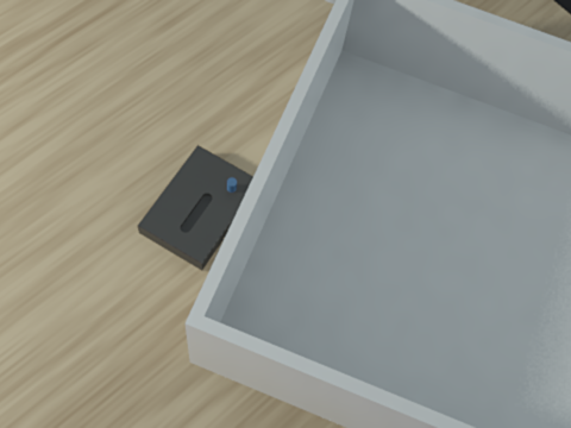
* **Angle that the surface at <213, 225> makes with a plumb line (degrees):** 90
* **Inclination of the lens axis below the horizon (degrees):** 65
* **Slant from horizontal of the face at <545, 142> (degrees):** 0
